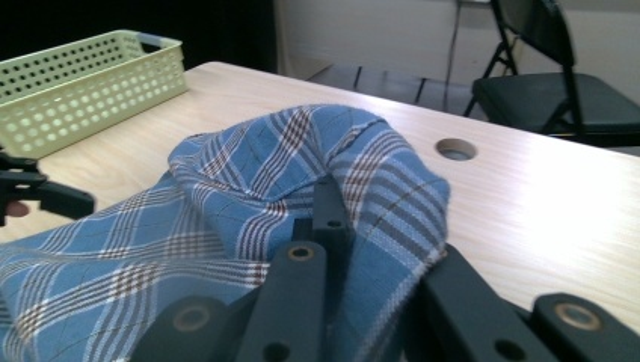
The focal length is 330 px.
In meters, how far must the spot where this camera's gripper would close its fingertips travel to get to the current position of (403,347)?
0.053

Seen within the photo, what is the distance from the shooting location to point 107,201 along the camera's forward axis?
14.56 inches

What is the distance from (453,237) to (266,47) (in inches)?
59.20

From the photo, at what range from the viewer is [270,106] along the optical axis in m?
0.528

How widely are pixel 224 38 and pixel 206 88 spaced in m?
1.143

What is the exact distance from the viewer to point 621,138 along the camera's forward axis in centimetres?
83.4

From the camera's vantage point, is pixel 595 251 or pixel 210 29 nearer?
pixel 595 251

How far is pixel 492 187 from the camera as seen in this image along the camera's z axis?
35.0cm

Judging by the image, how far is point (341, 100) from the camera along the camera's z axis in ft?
1.736

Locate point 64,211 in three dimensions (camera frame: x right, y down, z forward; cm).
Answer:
(-19.6, 2.3, 25.0)

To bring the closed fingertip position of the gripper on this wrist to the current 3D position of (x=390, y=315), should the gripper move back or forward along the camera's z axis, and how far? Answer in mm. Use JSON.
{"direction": "back", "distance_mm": 46}

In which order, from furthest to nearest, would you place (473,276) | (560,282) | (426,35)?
(426,35), (560,282), (473,276)

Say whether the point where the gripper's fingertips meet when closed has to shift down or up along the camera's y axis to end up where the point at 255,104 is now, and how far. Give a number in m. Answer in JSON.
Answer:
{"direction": "up", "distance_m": 0.135}

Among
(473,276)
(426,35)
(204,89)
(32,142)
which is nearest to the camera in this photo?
(473,276)

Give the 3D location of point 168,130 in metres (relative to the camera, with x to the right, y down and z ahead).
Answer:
(-0.224, -0.077, 0.486)

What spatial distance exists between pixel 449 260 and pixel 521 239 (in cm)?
27.5

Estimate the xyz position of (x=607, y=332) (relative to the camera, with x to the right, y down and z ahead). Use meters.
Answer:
(0.044, 0.023, 0.050)

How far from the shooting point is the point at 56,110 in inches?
17.25

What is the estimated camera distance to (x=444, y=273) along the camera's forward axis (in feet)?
0.217

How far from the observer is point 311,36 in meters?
1.731

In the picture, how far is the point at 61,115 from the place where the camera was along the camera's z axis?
17.49 inches

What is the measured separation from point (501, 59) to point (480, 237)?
1.069 m

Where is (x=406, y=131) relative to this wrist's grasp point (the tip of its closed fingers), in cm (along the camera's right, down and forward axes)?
(11.1, -7.6, 33.4)

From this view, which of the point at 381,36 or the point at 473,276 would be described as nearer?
the point at 473,276

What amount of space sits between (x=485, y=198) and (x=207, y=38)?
162.6cm

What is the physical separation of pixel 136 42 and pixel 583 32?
1.378 m

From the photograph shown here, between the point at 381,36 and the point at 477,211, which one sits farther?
the point at 381,36
